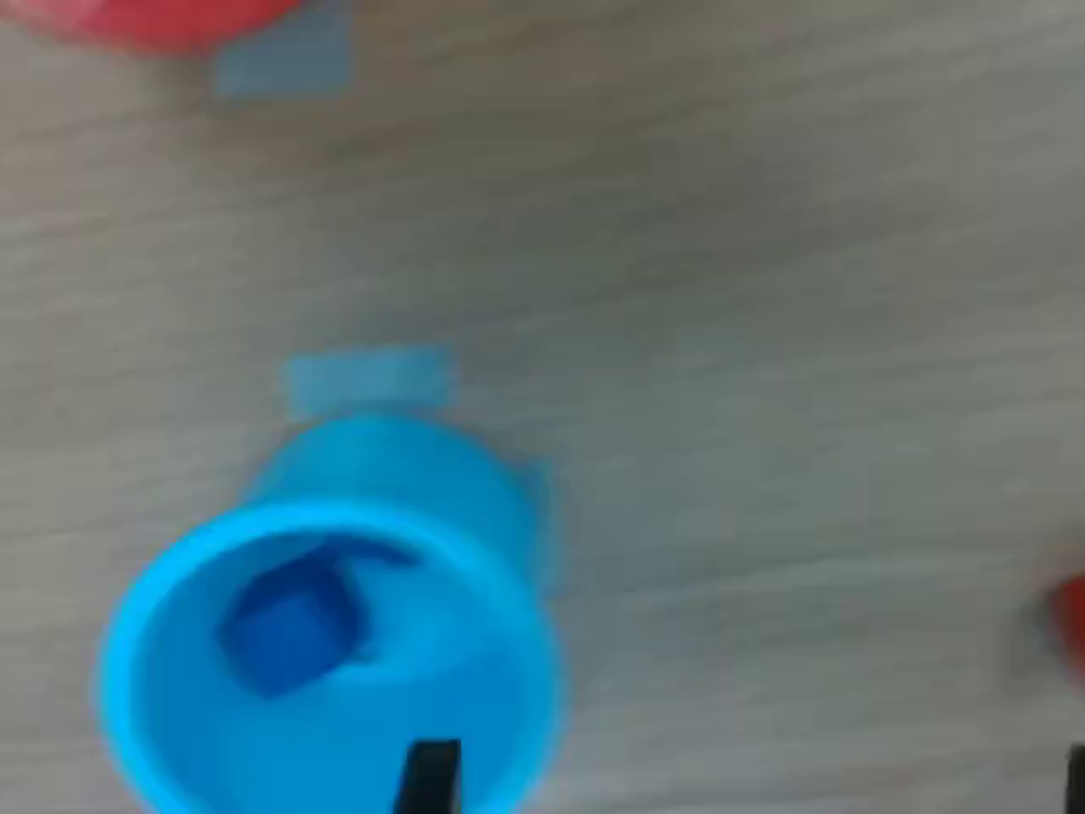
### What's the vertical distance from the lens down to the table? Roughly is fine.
It's 261 millimetres up.

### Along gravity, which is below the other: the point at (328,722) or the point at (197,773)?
It's the point at (328,722).

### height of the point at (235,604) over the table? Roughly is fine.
Its height is 24 millimetres.

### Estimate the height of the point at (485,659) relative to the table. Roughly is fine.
Its height is 24 millimetres.

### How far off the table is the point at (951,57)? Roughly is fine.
Its height is 0 millimetres.

